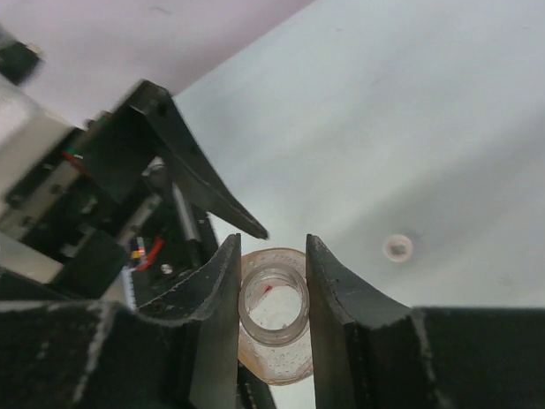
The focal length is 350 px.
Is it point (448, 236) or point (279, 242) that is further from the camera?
point (279, 242)

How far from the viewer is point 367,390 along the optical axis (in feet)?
0.18

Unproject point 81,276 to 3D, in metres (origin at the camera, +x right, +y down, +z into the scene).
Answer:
(-0.114, 0.043, 0.207)

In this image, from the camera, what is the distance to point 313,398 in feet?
1.19

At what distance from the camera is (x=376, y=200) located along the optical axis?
426 millimetres

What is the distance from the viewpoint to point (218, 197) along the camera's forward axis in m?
0.23

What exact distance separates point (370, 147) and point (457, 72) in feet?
0.51

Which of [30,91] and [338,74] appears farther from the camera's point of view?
[30,91]

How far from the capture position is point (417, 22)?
20.29 inches

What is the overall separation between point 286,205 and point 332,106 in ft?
0.55

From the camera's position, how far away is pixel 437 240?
379 millimetres

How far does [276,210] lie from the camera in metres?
0.48

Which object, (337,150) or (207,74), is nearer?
(337,150)

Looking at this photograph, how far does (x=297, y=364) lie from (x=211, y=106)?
21.18 inches

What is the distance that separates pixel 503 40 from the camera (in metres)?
0.45

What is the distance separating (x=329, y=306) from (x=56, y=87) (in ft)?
2.42

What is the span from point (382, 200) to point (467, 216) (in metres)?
0.10

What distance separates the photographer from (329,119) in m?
0.51

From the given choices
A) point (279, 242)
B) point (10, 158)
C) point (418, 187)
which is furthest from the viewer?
point (279, 242)

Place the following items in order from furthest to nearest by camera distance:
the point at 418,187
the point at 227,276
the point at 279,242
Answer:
1. the point at 279,242
2. the point at 418,187
3. the point at 227,276

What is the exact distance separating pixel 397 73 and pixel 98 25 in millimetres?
497

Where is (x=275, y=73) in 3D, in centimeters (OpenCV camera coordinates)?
(0.5, -22.4, 59.1)

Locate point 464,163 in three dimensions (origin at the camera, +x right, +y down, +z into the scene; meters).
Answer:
(0.226, -0.048, 0.401)
